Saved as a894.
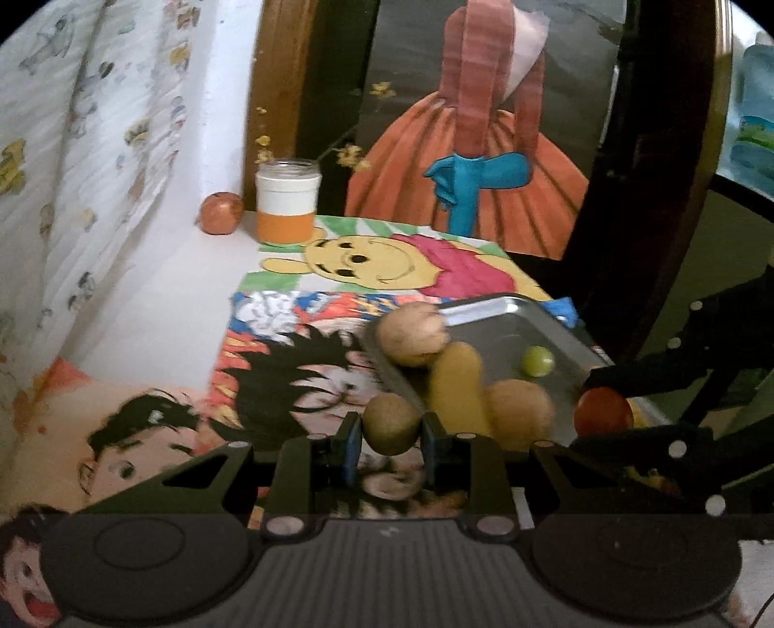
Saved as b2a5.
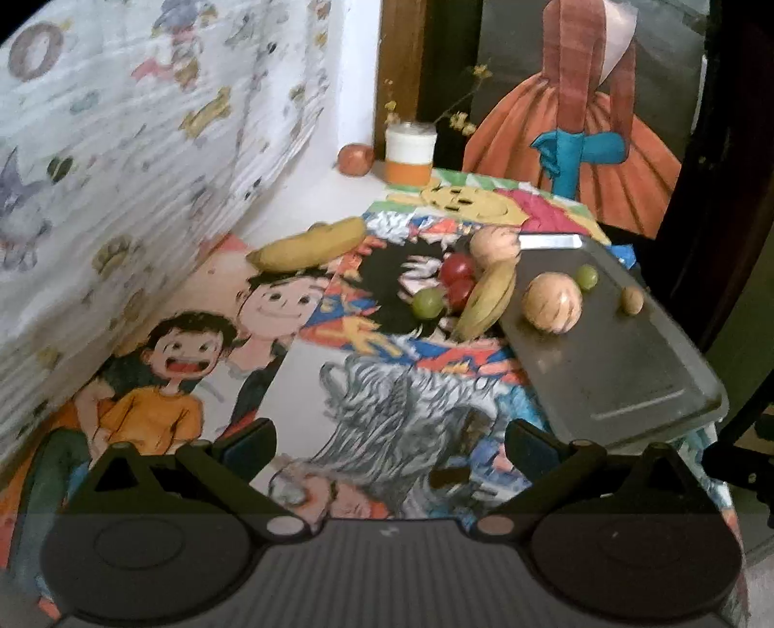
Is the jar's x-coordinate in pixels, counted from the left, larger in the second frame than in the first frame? yes
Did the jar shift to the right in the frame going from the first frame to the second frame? yes
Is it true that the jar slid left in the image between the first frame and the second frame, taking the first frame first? no
